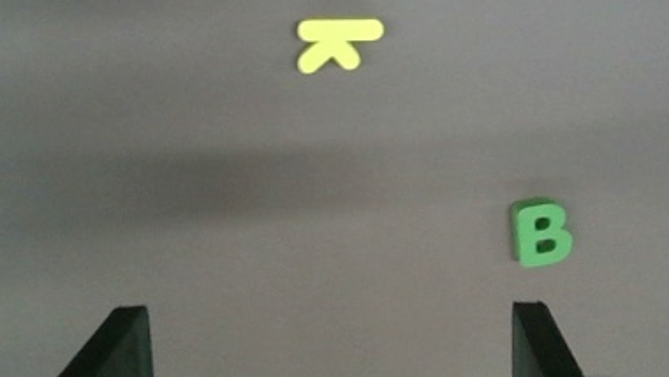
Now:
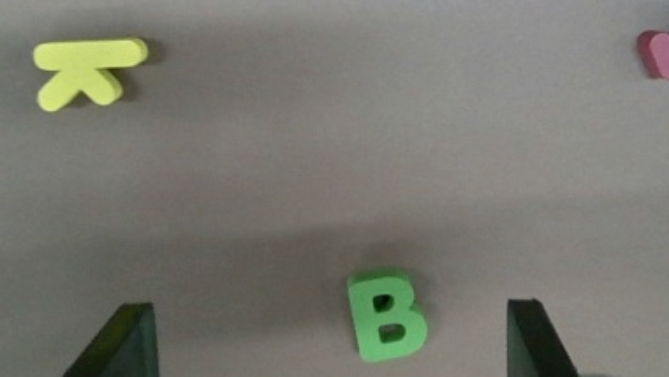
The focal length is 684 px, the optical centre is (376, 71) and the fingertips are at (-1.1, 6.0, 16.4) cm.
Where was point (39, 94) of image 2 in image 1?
[300, 59]
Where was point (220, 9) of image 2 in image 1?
out of view
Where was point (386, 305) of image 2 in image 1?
[544, 225]
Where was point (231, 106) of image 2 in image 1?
[440, 71]
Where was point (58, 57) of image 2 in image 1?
[318, 31]
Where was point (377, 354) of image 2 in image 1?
[533, 261]
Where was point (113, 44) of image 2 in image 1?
[360, 23]
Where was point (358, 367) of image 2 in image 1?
[518, 271]
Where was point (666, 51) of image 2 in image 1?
out of view
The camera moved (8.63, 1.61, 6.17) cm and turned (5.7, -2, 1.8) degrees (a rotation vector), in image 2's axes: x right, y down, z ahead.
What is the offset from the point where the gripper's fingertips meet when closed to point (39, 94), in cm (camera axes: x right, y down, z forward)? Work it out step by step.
In image 1: (300, 59)
Lens distortion: small
With the camera's turn undone = (300, 59) rotated by (-5.7, 2, -1.8) degrees = (325, 129)
Parallax in x = 325 - 39 = 286 px
Pixels from centre = 325 - 376 = -51 px
Depth = (focal length * move right - pixels from centre * move ahead) / parallax = (684 * 8.63 - (-51) * 6.17) / 286 = (5902.92 - (-314.67)) / 286 = 6217.59 / 286 = 21.7 cm
Right of the camera = (x - centre x) * depth / focal length = (39 - 376) * 21.7 / 684 = -10.7 cm
Down from the camera = (y - centre y) * depth / focal length = (94 - 71) * 21.7 / 684 = 0.7 cm
From the fingertips = (right, down, depth) - fingertips = (-10.7, 0.7, 21.7) - (-1.1, 6.0, 16.4) = (-9.6, -5.3, 5.3) cm
If I closed now, would that point be between the fingertips? no
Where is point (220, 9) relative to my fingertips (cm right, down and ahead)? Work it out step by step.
In image 1: out of view, so can't triangulate
Depth: about 22.1 cm
Right of the camera = (x - centre x) * depth / focal length = (220 - 376) * 22.1 / 684 = -5.0 cm
Down from the camera = (y - centre y) * depth / focal length = (9 - 71) * 22.1 / 684 = -2.0 cm
From the fingertips = (right, down, depth) - fingertips = (-5.0, -2.0, 22.1) - (-1.1, 6.0, 16.4) = (-3.9, -8.0, 5.7) cm
If I closed now, would that point be between the fingertips? no
